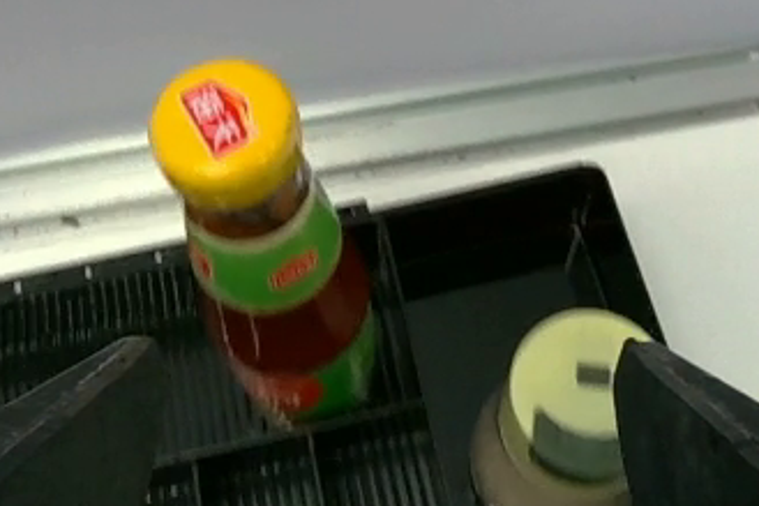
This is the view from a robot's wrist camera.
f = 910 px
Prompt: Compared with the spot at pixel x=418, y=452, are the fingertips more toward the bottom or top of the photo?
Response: Top.

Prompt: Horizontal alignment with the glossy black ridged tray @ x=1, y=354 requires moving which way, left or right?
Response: Left.

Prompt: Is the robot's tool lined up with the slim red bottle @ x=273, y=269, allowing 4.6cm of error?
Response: No.

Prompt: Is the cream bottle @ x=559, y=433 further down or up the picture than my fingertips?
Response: Down.

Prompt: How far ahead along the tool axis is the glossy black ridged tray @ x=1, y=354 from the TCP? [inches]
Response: 5in.

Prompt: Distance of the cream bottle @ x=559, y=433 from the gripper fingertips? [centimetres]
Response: 12cm.

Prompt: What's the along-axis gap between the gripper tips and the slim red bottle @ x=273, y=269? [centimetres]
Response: 6cm.

